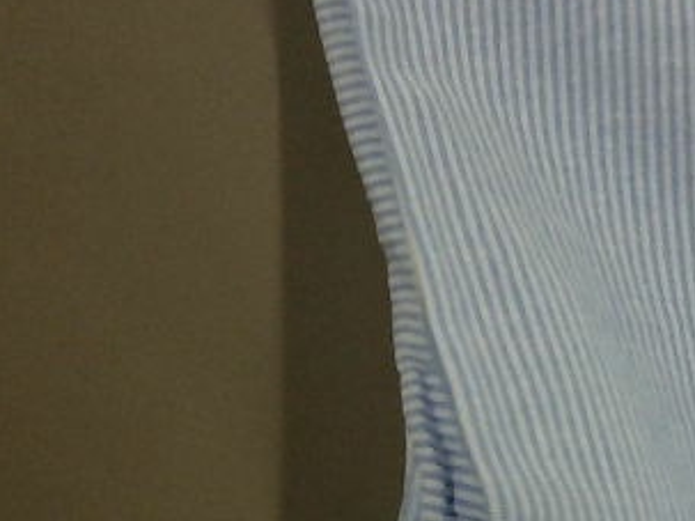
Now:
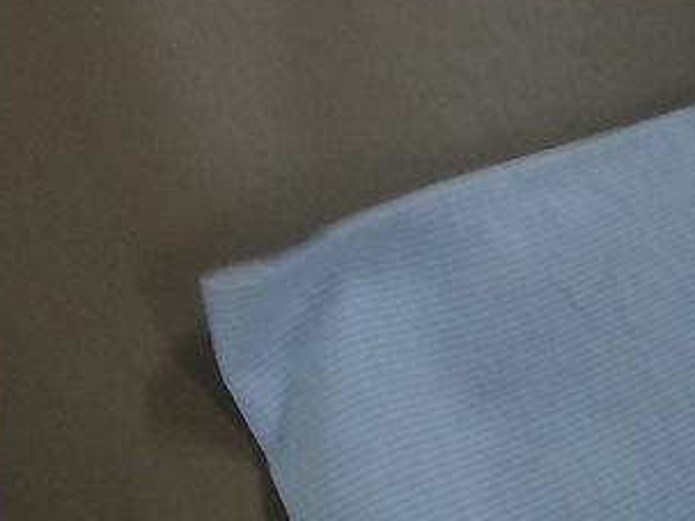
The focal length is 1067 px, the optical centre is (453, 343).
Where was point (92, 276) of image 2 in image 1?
out of view
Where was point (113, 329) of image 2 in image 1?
out of view
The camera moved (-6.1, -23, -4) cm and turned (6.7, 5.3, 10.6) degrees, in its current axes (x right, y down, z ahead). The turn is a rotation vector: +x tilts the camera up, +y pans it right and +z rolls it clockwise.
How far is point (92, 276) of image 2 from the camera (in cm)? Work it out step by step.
Same point in image 1: out of view, so can't triangulate
Estimated depth ≈ 29.2 cm
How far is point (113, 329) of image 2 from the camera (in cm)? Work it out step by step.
Same point in image 1: out of view, so can't triangulate
Estimated depth ≈ 28.9 cm
